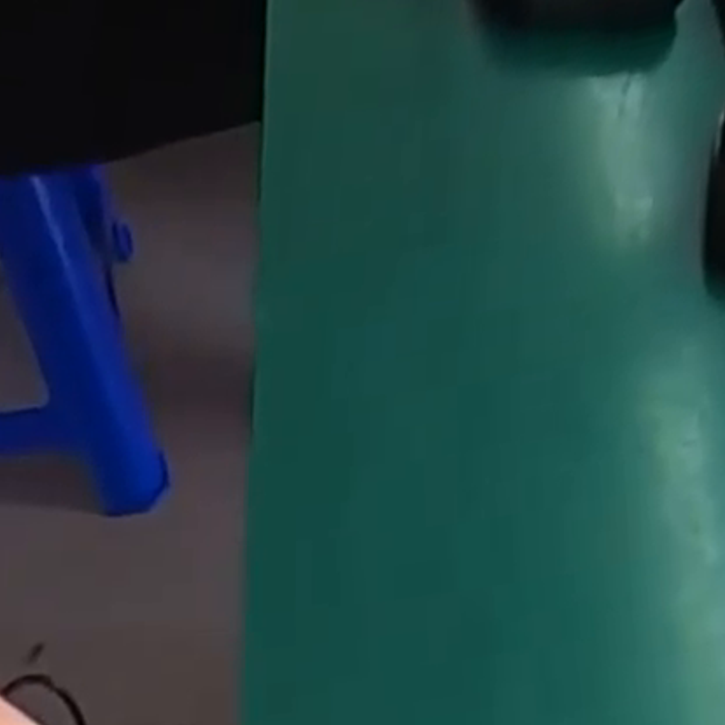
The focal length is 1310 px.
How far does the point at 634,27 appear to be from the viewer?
0.48 meters

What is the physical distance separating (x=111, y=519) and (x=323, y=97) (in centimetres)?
73.8

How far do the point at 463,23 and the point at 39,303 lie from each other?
1.887 feet

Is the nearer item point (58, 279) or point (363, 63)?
point (363, 63)

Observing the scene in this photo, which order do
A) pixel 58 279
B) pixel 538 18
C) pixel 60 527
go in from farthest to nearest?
pixel 60 527 > pixel 58 279 > pixel 538 18

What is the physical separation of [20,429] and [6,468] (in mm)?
45

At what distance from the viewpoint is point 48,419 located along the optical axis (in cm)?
106.7

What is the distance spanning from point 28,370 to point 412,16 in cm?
96.1

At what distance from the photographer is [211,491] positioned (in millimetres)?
1162

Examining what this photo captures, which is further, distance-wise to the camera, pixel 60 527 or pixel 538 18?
pixel 60 527

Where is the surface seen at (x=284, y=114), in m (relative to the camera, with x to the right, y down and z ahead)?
(-0.029, -0.093, 0.505)

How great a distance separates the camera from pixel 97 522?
1170mm

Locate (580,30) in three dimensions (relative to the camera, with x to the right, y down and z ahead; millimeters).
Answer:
(78, -118, 475)

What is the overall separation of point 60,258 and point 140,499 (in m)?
0.30

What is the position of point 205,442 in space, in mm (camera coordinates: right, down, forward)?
(-136, 70, 1148)

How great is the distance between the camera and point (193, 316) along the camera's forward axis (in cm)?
129.4

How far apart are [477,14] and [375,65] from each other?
0.144ft

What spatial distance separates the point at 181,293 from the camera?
1288 mm

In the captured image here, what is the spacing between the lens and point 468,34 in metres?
0.47

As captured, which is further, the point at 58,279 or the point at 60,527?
the point at 60,527

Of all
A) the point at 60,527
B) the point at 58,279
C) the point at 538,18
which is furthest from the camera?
the point at 60,527

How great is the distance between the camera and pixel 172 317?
1.30m

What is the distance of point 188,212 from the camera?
137.8cm
